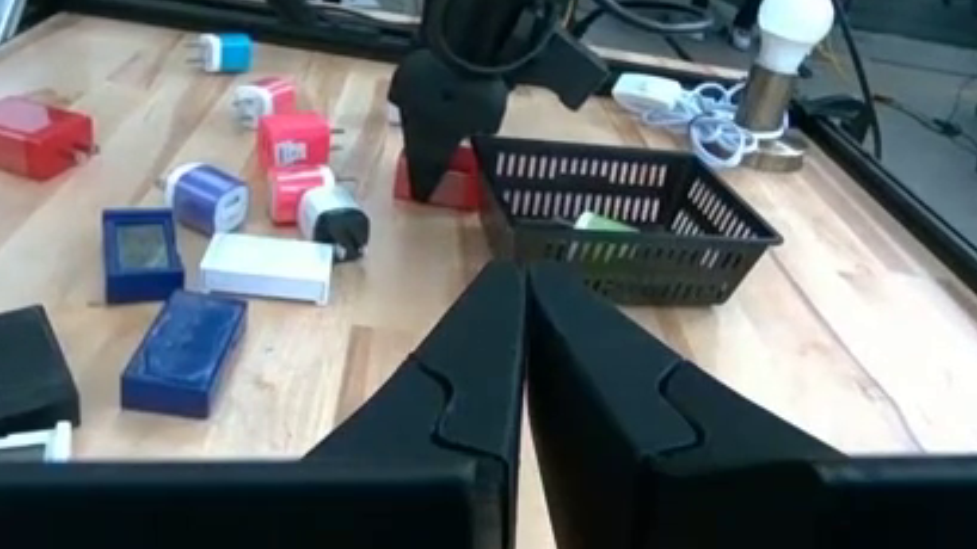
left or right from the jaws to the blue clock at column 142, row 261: Left.
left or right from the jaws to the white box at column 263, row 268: Left.
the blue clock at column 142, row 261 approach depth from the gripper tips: 23.7 centimetres.
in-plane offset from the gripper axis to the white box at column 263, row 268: Left by 11.0 centimetres, down by 11.9 centimetres.
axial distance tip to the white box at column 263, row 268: 24.4 centimetres.
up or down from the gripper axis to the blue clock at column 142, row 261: Down.
